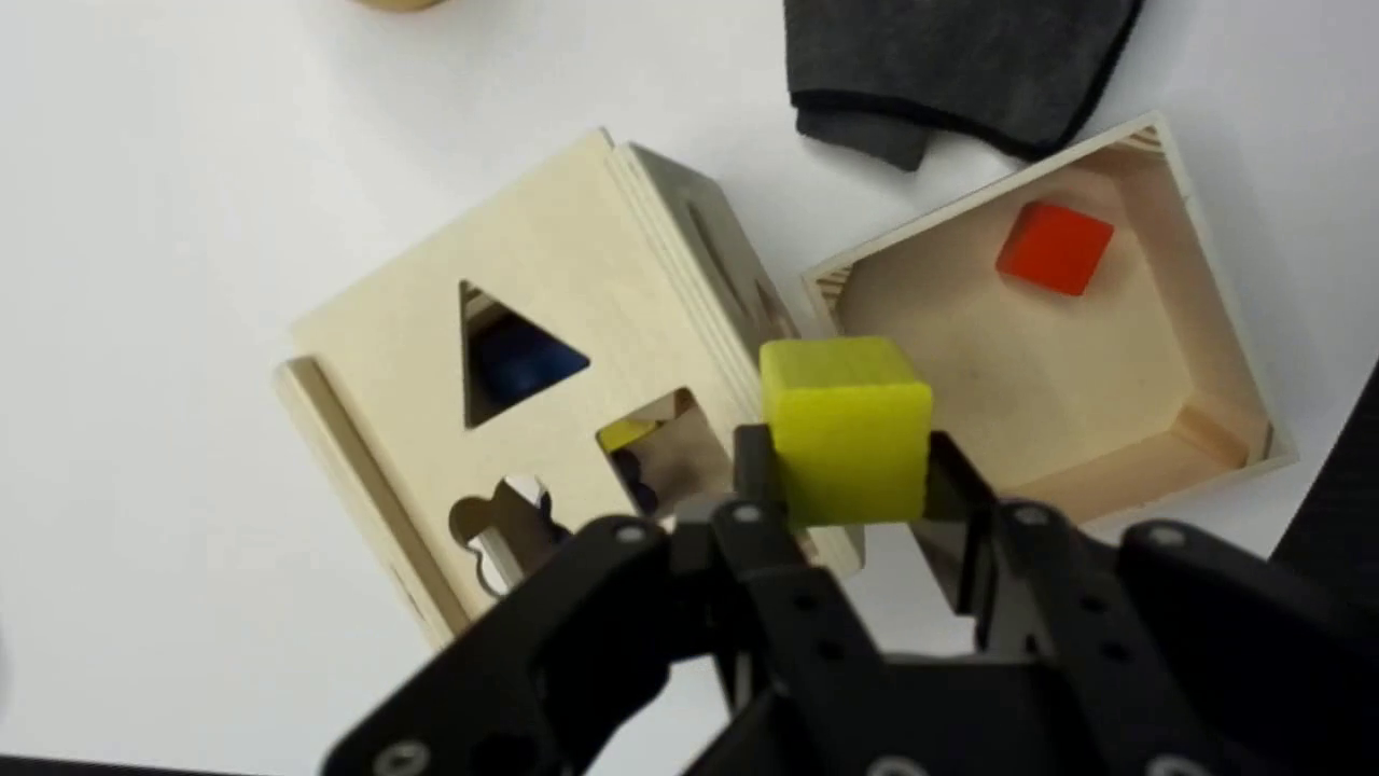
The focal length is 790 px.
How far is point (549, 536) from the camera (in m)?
0.339
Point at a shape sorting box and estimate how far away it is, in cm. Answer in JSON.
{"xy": [571, 237], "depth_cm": 23.7}
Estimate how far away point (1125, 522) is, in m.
0.291
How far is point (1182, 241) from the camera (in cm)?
28.3
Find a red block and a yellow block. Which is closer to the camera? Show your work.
Red block: pixel (1057, 248), depth ≈ 29.9 cm
Yellow block: pixel (851, 446), depth ≈ 15.6 cm
Depths: 15.6 < 29.9
Closer: yellow block
